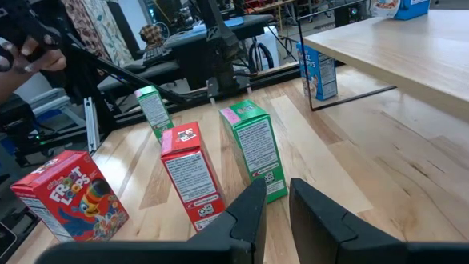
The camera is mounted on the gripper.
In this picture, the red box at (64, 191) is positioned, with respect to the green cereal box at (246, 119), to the left.
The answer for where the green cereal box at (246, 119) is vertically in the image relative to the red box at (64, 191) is up.
